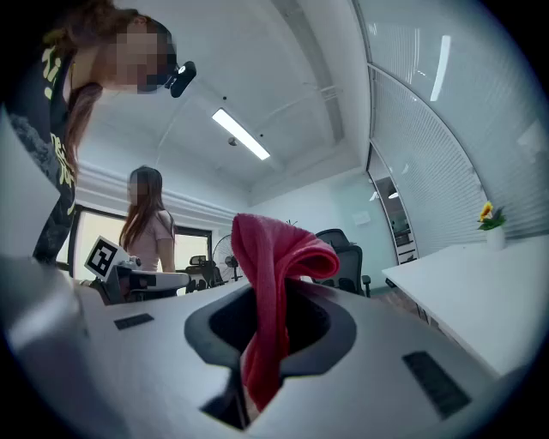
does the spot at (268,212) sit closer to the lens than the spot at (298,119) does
no

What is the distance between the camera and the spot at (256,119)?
211 cm or so.

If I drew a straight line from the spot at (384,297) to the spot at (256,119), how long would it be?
Roughly 399 cm in a straight line.

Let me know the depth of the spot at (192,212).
I'd estimate 241 cm.

